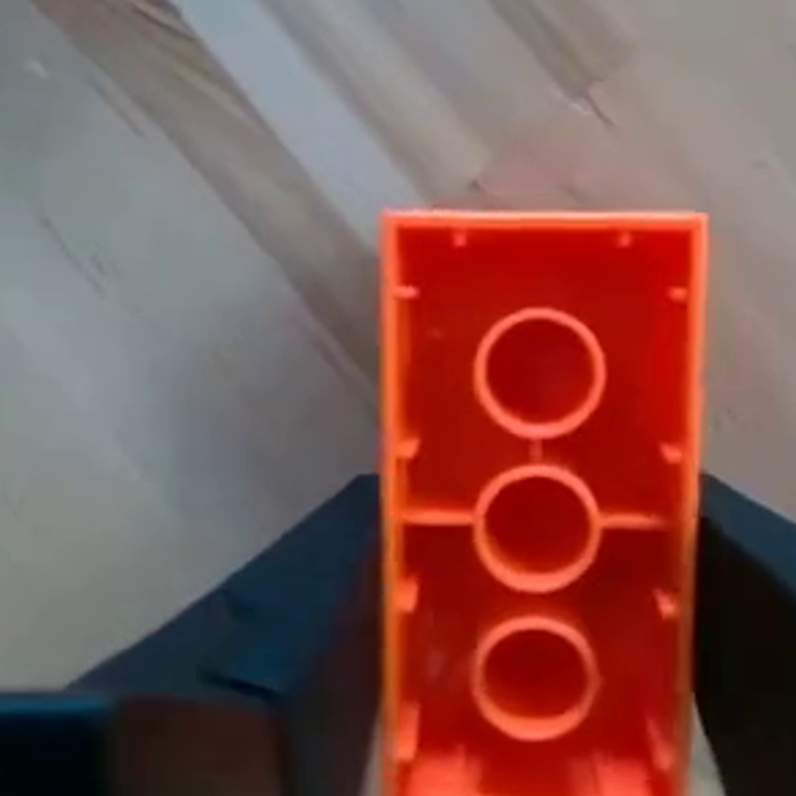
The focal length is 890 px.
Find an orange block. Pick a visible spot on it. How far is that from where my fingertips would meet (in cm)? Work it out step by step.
Where the fingertips would meet: at (538, 506), depth: about 10.9 cm
Orange block: at (546, 303), depth: about 8.8 cm
Forward = object depth - fingertip depth = 8.8 - 10.9 = -2.1 cm
Right of the fingertips: about -0.1 cm
Down from the fingertips: about -2.4 cm
Total distance = sqrt(forward^2 + right^2 + down^2) = sqrt((-2.1)^2 + (-0.1)^2 + (-2.4)^2) = 3.2 cm
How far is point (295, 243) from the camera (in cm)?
11.1
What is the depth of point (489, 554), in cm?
8.3
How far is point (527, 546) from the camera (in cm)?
8.8
